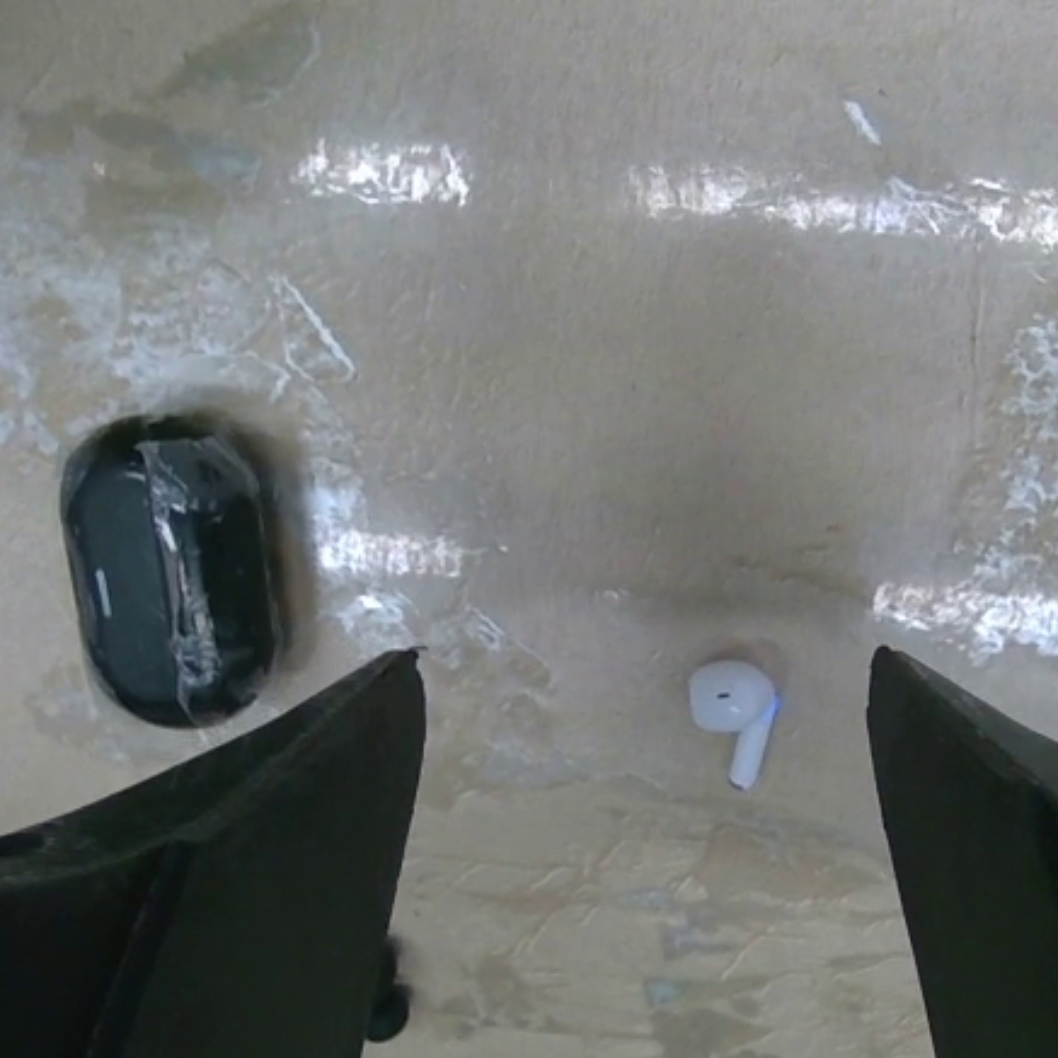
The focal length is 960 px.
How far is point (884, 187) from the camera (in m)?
0.181
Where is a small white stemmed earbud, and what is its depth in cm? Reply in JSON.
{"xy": [732, 710], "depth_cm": 20.6}
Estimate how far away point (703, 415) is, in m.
0.195
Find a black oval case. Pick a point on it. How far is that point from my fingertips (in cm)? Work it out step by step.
Where the fingertips would meet: pixel (644, 671), depth ≈ 14.9 cm
Black oval case: pixel (173, 570), depth ≈ 18.6 cm
Forward = object depth - fingertip depth = 18.6 - 14.9 = 3.7 cm
Right of the fingertips ≈ -9.3 cm
Down from the fingertips ≈ -1.5 cm
Total distance = √(forward² + right² + down²) = √(3.7² + (-9.3)² + (-1.5)²) = 10.1 cm
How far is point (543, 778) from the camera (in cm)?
22.1
